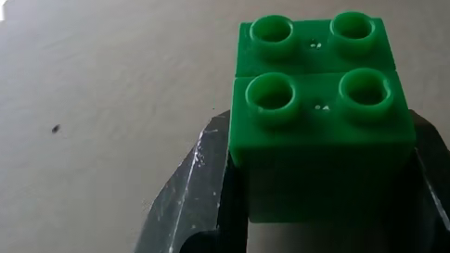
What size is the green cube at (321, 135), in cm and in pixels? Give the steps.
True size ~ 4.4 cm
Edge pixels: (317, 20), (324, 219)
Size in pixels = sqrt((324 - 317)**2 + (219 - 20)**2) = 199 px
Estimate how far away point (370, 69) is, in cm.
7.5
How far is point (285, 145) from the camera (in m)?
0.064
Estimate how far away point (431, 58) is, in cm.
11.4
